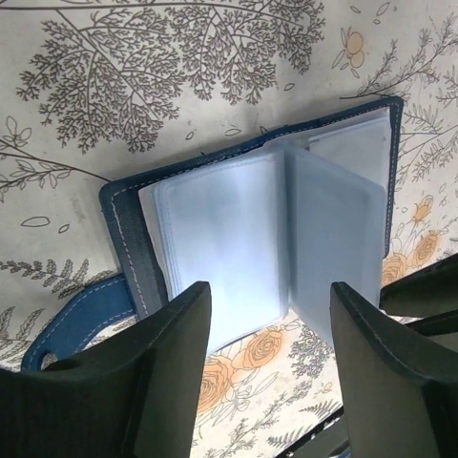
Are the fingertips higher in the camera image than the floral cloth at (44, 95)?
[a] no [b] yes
[a]
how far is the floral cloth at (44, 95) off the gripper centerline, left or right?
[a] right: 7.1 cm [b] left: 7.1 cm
[b]
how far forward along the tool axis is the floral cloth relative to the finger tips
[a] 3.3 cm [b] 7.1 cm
[a]
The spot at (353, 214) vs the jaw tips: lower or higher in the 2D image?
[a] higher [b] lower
[a]
